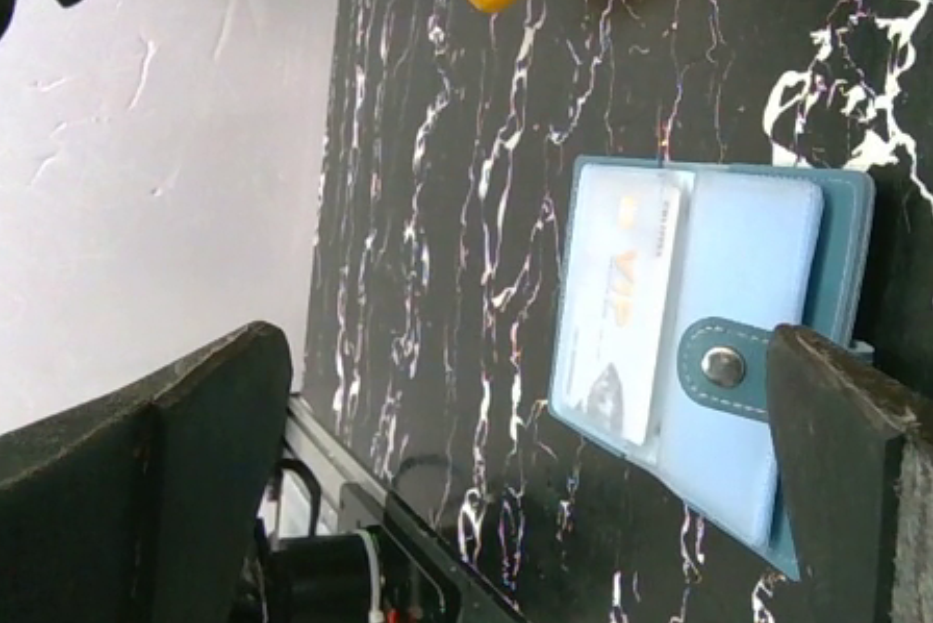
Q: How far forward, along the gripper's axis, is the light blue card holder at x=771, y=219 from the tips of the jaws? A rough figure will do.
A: approximately 3 inches
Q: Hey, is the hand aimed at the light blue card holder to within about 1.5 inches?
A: no
